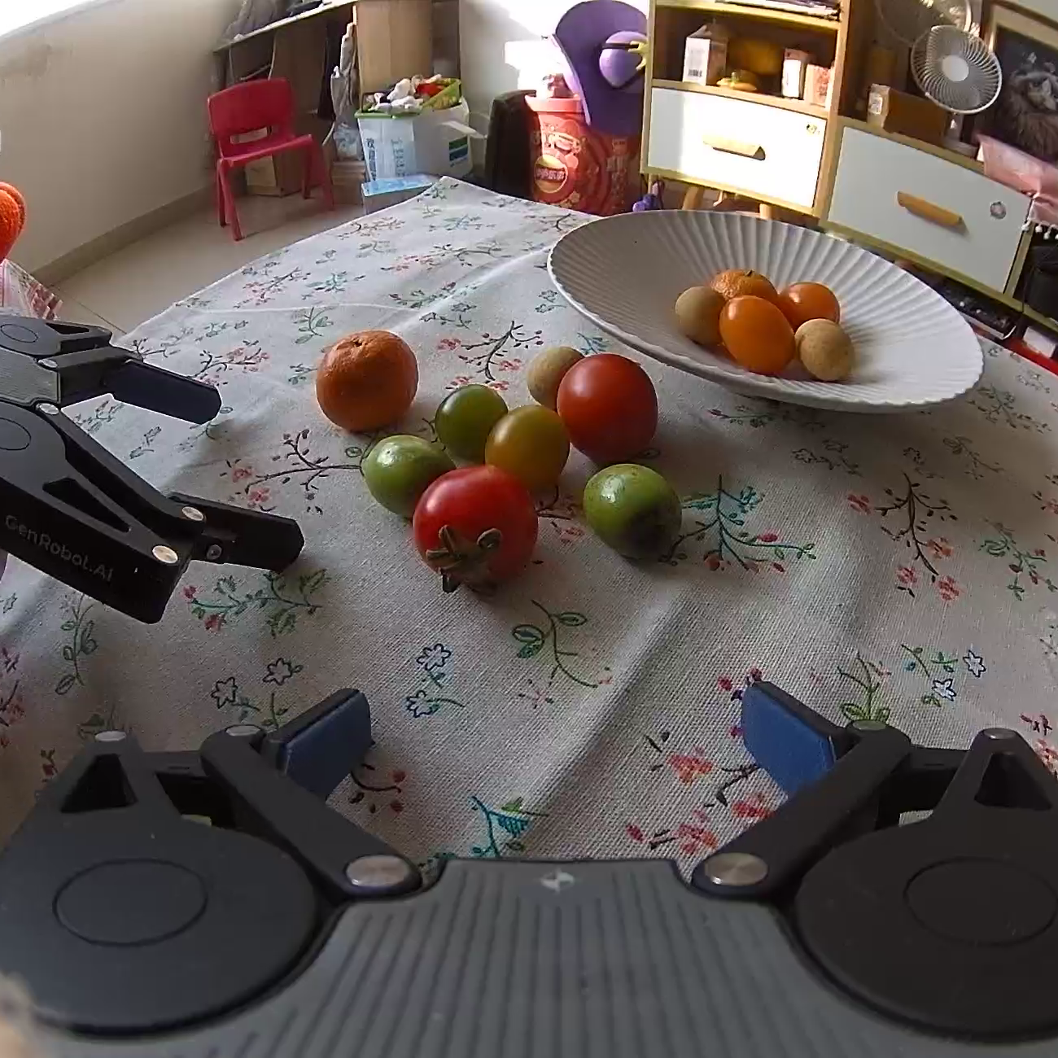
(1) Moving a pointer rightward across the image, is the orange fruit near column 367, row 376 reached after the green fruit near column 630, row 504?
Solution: no
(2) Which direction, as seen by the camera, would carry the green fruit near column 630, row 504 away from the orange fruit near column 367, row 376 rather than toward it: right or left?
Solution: right
